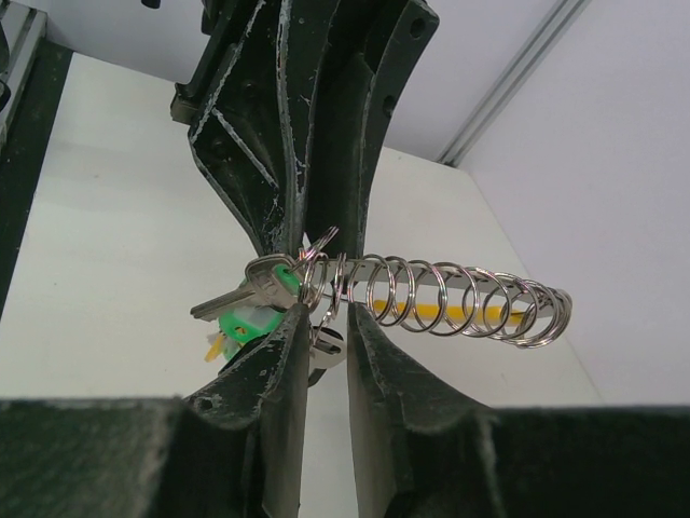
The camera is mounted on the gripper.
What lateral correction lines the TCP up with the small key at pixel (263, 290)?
Left by 2.3 cm
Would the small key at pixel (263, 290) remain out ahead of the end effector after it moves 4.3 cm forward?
No
